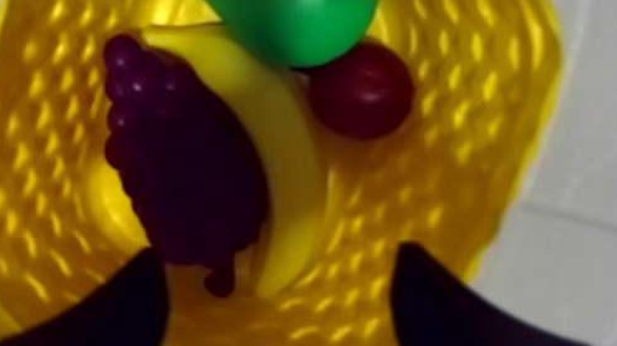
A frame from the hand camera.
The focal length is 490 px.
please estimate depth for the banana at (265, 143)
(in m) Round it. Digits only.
0.20
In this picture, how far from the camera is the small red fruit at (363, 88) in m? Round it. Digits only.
0.20
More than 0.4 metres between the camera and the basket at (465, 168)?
no
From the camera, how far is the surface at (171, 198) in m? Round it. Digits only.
0.19
